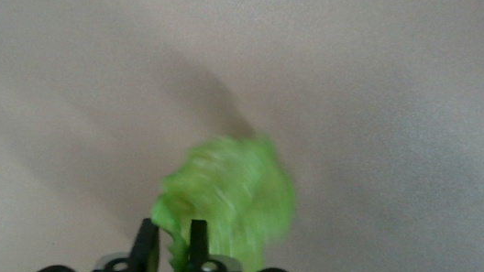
(1) Tell me the along-axis distance from the gripper's tips to the lettuce. [m] Round it.
Solution: ~0.03 meters
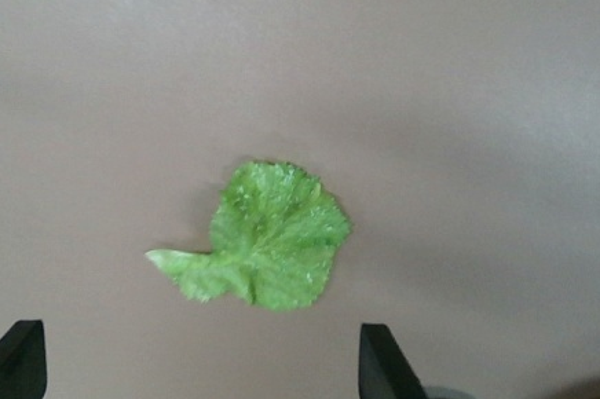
(2) Tell me the along-axis distance from the gripper's tips to the leaf. [m] Round it.
Solution: ~0.28 meters
